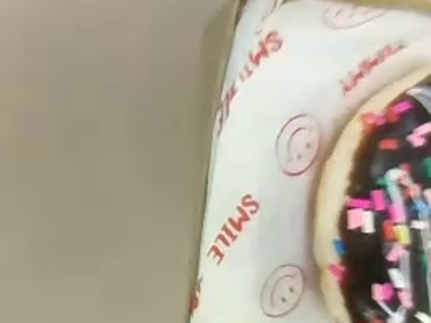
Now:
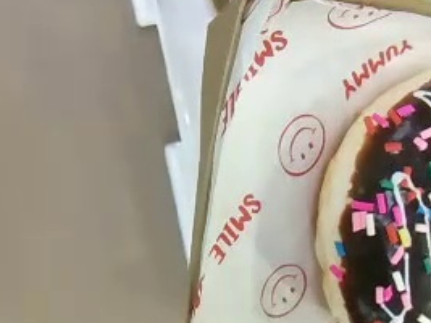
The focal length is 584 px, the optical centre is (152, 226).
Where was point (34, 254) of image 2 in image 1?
[120, 216]
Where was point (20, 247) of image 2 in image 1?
[103, 206]
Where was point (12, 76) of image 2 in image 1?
out of view
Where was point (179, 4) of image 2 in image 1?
out of view
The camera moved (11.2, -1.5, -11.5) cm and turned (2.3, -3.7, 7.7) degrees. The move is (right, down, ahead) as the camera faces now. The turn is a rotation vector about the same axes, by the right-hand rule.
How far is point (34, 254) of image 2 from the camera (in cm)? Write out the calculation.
In image 1: (120, 216)
Lens distortion: small
Corrected for the turn = (120, 216) rotated by (-2.3, 3.7, -7.7) degrees = (158, 241)
Disparity in x = 158 - 34 = 124 px
Pixels from centre = 158 - 152 = 6 px
Depth = (focal length · move right - pixels from centre · move ahead) / disparity = (584 · 11.2 - 6 · (-11.5)) / 124 = (6540.8 - (-69)) / 124 = 6609.8 / 124 = 53.3 cm
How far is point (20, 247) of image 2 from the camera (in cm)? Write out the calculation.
In image 1: (103, 206)
Lens distortion: small
Corrected for the turn = (103, 206) rotated by (-2.3, 3.7, -7.7) degrees = (140, 234)
Disparity in x = 140 - 20 = 120 px
Pixels from centre = 140 - 152 = -12 px
Depth = (focal length · move right - pixels from centre · move ahead) / disparity = (584 · 11.2 - (-12) · (-11.5)) / 120 = (6540.8 - 138) / 120 = 6402.8 / 120 = 53.4 cm
